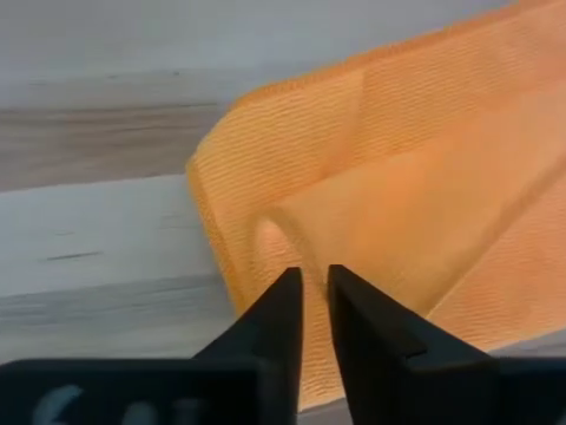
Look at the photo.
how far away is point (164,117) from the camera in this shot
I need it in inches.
The depth is 6.3 in.
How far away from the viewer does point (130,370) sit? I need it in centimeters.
Estimated at 3.5 cm.
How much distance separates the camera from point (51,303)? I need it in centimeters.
That's 15.9 cm.
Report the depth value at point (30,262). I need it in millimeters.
The camera is 157 mm from point (30,262).
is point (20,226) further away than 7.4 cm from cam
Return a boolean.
true
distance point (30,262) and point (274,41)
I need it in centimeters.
I get 13.9 cm.
